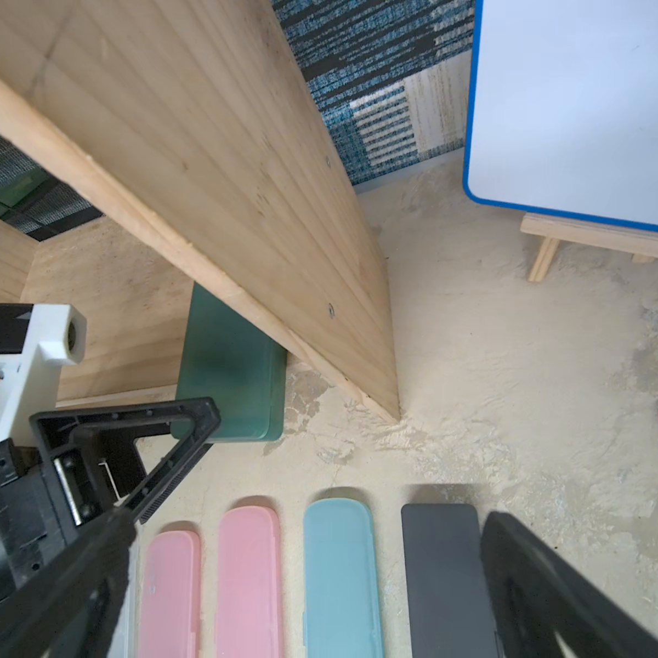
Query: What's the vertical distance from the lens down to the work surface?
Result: about 0.423 m
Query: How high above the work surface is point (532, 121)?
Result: about 0.154 m
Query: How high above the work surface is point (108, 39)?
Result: about 0.388 m
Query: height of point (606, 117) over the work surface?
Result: about 0.159 m
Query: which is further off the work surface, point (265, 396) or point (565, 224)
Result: point (265, 396)
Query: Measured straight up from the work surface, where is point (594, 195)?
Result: about 0.105 m
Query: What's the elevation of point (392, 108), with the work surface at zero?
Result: about 0.073 m
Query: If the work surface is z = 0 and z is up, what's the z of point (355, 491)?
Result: about 0.000 m
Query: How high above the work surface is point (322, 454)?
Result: about 0.000 m
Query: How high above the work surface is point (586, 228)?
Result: about 0.088 m
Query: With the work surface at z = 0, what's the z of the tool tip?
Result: about 0.325 m
